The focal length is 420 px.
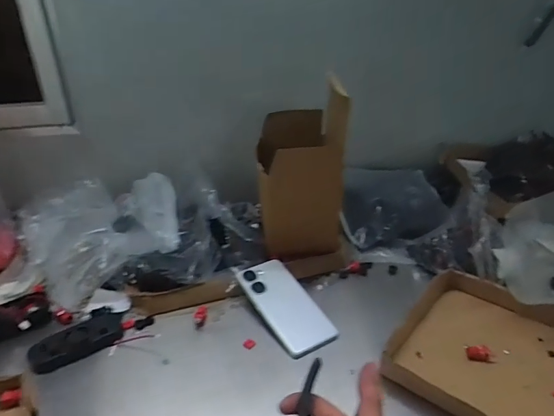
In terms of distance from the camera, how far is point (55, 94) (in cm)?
73.5

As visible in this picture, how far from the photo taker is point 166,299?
612 millimetres

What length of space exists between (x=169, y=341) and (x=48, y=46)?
1.738 ft

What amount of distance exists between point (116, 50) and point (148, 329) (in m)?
0.576

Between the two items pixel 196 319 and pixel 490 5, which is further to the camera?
pixel 490 5

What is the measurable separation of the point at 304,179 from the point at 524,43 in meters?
0.659

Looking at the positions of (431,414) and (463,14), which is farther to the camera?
(463,14)

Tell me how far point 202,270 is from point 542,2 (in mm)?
902

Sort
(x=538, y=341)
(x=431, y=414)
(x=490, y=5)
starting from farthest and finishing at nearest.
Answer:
(x=490, y=5), (x=538, y=341), (x=431, y=414)

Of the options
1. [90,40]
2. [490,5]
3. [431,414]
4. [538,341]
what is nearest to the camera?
[431,414]

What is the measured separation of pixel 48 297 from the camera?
2.082ft

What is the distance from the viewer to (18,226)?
74.2cm

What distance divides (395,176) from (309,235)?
0.293m

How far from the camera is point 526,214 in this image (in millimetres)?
576

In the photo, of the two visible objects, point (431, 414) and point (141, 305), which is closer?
point (431, 414)

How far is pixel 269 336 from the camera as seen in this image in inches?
22.32

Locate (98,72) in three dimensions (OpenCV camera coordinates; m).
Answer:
(-0.362, -0.275, 0.847)

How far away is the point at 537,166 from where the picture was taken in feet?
2.927

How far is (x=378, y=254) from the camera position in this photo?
72.5cm

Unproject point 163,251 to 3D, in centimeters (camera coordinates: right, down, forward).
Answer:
(-16.8, 6.4, 61.8)

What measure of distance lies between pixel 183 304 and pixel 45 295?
0.204 m

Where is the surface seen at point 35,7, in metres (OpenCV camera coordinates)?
(-0.390, -0.322, 0.674)

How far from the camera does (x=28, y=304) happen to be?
23.49 inches
